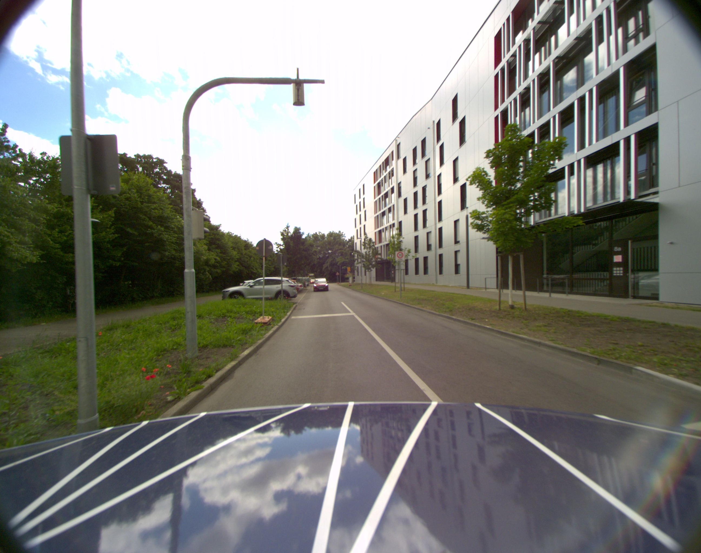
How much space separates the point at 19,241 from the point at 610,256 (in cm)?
2139

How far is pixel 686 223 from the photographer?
7809 mm

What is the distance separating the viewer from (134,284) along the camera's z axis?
16338mm

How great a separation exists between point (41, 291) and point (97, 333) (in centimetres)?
587

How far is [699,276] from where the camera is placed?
7.61 metres

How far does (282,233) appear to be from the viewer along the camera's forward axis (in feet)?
115

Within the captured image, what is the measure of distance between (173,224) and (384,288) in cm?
1774

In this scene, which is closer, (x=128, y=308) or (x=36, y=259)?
(x=36, y=259)

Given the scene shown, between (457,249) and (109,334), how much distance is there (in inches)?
903

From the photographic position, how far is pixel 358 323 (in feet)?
29.5

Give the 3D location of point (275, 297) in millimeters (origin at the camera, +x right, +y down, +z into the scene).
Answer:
(-4737, 1158, 15254)

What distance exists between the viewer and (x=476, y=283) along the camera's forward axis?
19700mm

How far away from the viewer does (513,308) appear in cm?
922

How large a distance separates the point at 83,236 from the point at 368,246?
25.1m

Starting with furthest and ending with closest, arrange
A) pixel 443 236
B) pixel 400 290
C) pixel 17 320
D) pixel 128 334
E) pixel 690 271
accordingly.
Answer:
1. pixel 443 236
2. pixel 400 290
3. pixel 17 320
4. pixel 690 271
5. pixel 128 334

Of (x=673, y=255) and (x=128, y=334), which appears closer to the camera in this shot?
(x=128, y=334)

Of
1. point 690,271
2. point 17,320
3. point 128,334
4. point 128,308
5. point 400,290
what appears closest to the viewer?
point 128,334

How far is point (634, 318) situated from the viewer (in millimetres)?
6704

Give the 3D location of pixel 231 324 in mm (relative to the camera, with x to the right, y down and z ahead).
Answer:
(-4113, 1560, 8386)

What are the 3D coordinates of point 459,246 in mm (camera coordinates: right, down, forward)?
(9608, -2898, 21897)

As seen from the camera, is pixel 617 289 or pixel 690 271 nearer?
pixel 690 271

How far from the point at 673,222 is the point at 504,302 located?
554cm

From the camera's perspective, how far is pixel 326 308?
13.6 m
